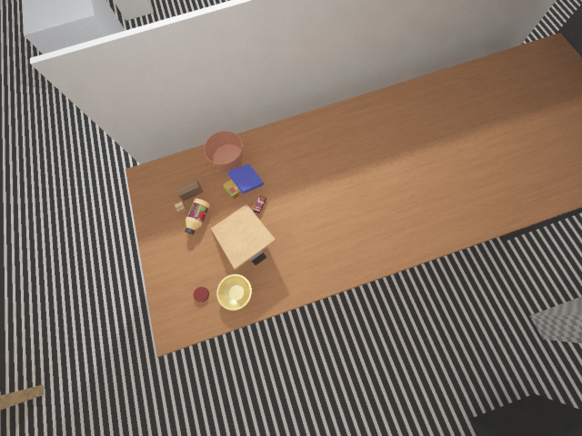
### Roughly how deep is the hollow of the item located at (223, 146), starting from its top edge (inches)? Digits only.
2.6

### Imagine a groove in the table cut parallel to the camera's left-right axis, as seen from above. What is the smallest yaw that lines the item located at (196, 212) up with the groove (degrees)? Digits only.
72

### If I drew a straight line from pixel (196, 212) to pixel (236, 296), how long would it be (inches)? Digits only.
11.7

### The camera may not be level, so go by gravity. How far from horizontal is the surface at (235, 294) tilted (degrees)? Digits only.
1

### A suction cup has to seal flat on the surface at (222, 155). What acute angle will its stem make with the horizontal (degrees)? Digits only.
90

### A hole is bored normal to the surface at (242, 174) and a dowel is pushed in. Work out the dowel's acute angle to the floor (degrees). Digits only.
67

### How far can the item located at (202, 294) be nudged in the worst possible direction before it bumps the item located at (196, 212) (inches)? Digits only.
6.6

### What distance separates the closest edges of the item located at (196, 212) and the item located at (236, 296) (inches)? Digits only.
7.1

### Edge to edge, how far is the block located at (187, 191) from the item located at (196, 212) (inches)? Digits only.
1.1

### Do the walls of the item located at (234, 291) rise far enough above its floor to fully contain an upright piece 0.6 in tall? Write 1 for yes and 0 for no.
1

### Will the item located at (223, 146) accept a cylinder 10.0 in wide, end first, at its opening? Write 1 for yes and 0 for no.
0

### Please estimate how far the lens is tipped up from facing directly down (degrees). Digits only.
19

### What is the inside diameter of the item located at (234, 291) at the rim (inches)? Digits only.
3.7

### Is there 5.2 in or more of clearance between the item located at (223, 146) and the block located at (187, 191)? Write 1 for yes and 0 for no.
0

